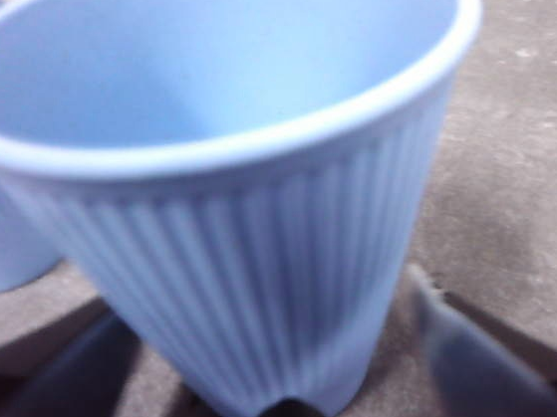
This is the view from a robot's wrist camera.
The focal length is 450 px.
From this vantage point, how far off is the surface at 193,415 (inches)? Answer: 5.2 in
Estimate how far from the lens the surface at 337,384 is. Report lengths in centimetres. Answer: 10.6 cm
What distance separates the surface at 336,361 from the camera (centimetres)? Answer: 9.4 cm
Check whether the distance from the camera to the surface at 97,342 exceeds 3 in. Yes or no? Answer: yes
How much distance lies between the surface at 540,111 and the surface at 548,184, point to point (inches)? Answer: 2.2 in
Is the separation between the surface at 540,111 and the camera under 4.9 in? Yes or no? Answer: no
